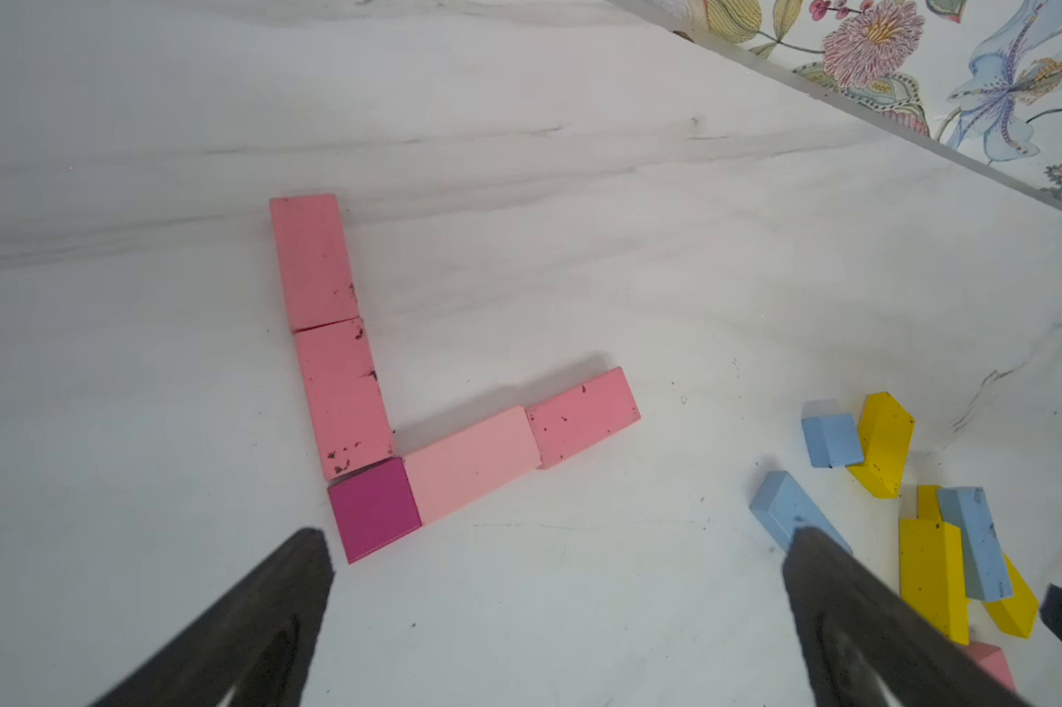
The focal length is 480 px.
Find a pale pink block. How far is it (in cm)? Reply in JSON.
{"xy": [307, 224], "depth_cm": 22.1}
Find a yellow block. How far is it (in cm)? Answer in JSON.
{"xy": [887, 423], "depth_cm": 32.4}
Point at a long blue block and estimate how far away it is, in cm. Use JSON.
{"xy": [963, 503], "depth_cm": 30.6}
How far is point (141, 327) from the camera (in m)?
0.20
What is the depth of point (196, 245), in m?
0.21
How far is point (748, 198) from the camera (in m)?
0.36
